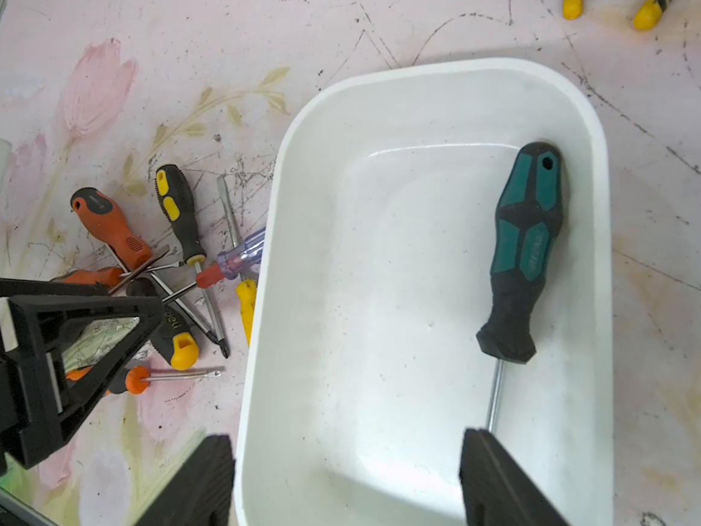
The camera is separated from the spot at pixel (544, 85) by 19 cm.
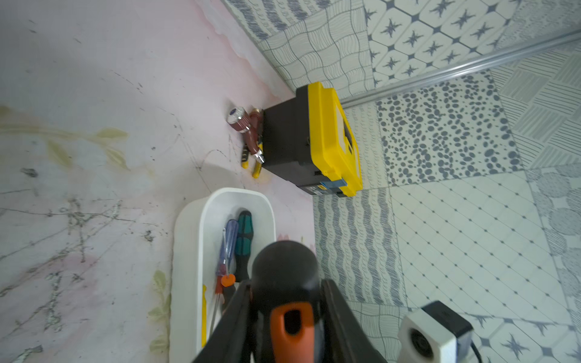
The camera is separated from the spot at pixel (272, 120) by 48 cm.
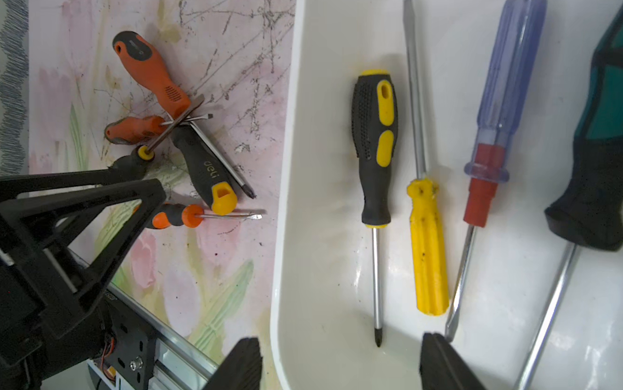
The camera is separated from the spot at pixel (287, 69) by 23 cm.
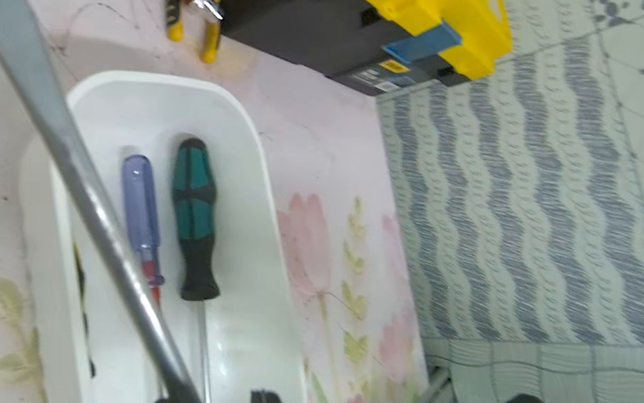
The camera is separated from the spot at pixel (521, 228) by 71 cm.
